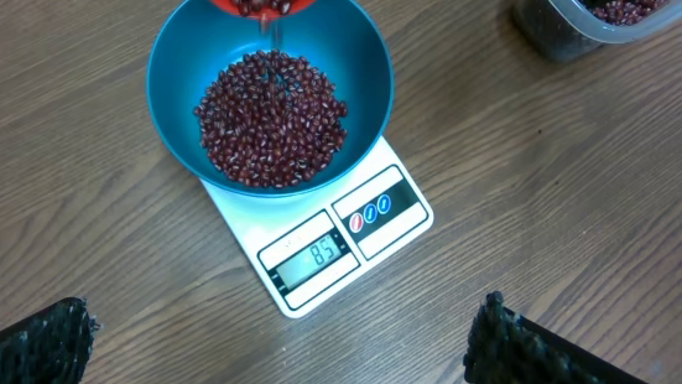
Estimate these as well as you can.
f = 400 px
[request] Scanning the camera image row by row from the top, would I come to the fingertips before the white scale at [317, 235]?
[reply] No
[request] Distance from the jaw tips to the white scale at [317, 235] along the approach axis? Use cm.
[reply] 20.4 centimeters
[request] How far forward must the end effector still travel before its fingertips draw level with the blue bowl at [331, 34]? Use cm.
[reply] 26.6 centimeters
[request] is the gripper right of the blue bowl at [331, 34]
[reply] No
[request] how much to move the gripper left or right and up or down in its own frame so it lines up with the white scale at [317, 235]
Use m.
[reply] 0.025 meters to the right, 0.114 meters down
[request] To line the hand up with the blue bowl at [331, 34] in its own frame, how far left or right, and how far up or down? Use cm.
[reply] 3.5 centimeters to the right, 3.5 centimeters up
